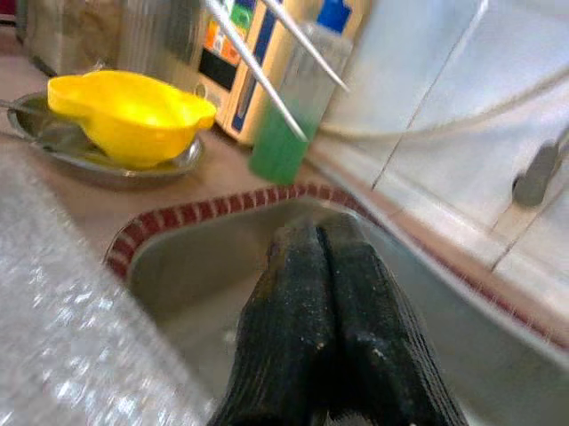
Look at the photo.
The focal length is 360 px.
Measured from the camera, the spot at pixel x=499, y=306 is 38.4 cm away.
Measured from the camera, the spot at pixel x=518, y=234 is 43.2 cm away.
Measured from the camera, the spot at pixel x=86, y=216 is 26.0 cm away.
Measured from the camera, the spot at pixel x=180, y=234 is 31.3 cm away.
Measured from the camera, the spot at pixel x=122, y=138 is 29.6 cm away.
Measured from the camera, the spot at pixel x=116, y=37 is 42.3 cm away.
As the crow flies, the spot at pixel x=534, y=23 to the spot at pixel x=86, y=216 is 49.0 cm.
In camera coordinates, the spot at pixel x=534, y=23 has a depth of 39.1 cm.
